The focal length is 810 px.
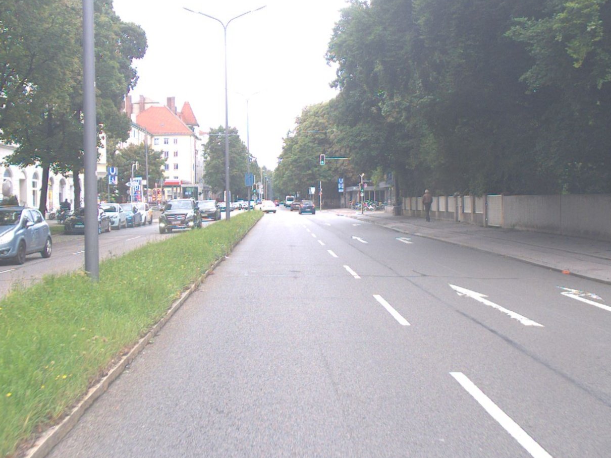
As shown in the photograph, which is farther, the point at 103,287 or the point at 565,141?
the point at 565,141

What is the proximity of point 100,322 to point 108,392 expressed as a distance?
1606 mm

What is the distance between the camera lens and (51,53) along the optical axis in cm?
3128

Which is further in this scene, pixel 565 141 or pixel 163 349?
pixel 565 141

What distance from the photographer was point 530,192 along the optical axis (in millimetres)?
36326

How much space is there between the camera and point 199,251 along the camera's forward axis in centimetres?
1721

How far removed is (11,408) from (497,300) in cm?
931

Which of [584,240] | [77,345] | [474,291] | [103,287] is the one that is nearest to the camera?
[77,345]

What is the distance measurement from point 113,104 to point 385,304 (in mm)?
33800

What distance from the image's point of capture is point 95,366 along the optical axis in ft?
21.1

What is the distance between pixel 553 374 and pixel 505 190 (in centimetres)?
3533

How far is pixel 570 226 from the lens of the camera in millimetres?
29500

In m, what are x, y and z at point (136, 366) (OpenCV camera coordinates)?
(-1.56, 1.22, 7.58)

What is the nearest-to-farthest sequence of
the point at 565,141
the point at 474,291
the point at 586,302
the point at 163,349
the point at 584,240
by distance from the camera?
the point at 163,349 < the point at 586,302 < the point at 474,291 < the point at 565,141 < the point at 584,240

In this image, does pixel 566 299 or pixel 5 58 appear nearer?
pixel 566 299

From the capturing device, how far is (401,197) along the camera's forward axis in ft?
229

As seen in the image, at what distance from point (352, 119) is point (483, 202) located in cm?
1758

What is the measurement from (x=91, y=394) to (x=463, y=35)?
65.8 ft

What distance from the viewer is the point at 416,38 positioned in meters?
27.5

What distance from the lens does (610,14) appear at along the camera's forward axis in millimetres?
16842

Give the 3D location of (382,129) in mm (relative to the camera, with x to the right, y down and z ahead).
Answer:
(5410, -6642, 56853)

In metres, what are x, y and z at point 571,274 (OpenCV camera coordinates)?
(5.72, 0.93, 17.59)

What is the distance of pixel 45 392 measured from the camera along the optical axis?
529cm
